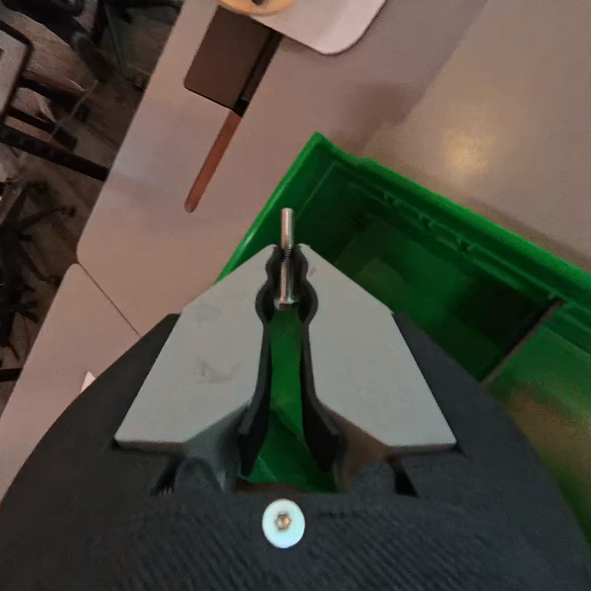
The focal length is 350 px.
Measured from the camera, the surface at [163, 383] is 0.076 m away.
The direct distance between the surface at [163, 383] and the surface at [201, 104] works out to 0.397 m.
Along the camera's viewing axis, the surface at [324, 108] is 0.306 m out.
